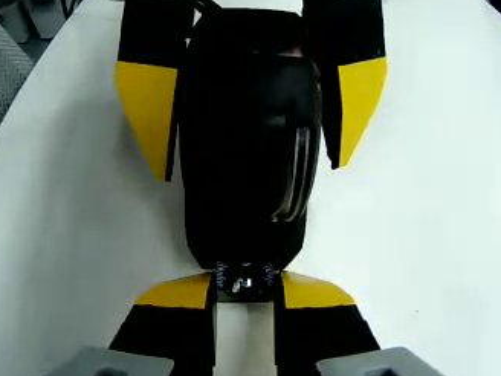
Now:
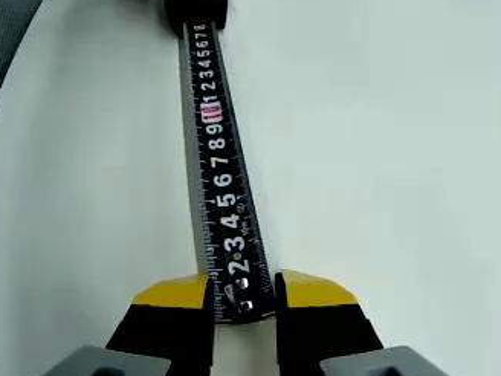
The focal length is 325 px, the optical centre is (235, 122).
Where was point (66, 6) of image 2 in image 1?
[50, 108]
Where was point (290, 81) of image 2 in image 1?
out of view
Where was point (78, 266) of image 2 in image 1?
out of view
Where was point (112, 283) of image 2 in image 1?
out of view
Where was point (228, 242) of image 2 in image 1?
out of view
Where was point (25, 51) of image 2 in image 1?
out of view
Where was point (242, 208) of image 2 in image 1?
out of view
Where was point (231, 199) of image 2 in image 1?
out of view
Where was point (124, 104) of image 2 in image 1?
out of view
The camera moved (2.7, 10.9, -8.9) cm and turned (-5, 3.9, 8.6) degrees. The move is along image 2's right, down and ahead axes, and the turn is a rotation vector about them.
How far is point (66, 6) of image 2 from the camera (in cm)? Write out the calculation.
In image 1: (50, 108)
Lens distortion: too large to triangulate
Depth: about 27.8 cm
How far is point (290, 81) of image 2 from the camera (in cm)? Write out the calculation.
In image 1: out of view, so can't triangulate
Depth: about 19.7 cm
